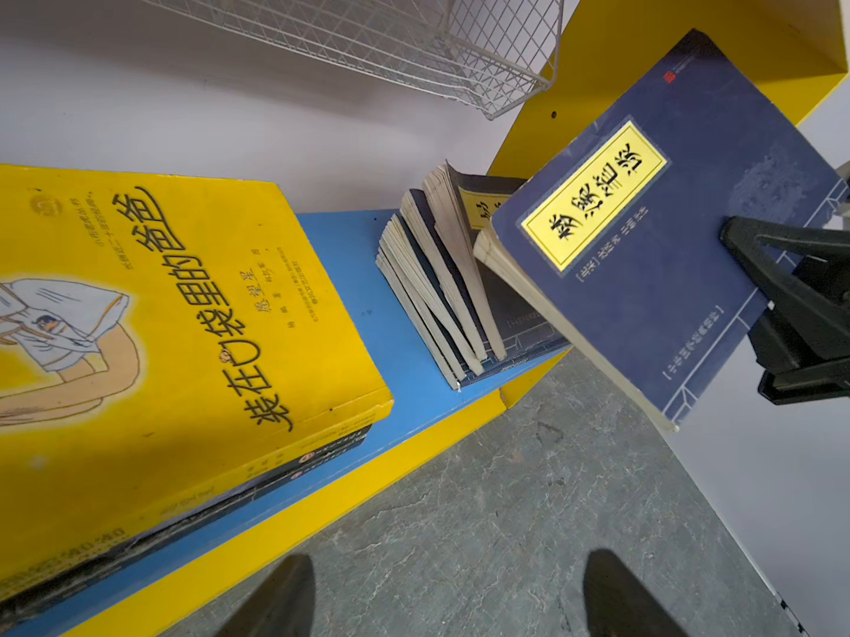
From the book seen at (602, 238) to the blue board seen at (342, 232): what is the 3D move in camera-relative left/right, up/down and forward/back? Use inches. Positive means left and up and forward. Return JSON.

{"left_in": 6.7, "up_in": 1.7, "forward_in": 5.8}

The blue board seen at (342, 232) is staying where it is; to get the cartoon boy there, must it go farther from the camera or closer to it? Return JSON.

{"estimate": "farther"}

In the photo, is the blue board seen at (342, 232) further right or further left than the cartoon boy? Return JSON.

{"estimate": "right"}

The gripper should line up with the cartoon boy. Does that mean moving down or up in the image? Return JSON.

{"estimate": "up"}

